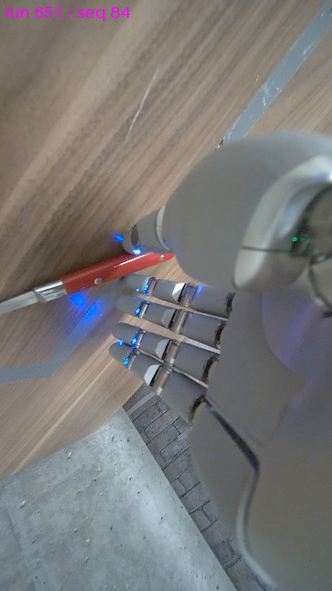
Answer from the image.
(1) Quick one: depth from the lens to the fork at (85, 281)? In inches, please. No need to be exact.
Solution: 5 inches.
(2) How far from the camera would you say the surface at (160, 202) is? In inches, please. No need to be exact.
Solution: 6 inches.
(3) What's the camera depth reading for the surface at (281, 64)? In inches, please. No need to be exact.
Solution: 5 inches.
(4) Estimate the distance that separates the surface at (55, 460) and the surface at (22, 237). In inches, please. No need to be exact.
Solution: 16 inches.
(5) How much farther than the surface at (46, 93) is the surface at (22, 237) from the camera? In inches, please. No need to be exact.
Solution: 1 inch.
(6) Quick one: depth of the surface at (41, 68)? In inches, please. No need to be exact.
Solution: 3 inches.
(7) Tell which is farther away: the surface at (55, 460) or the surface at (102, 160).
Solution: The surface at (55, 460).
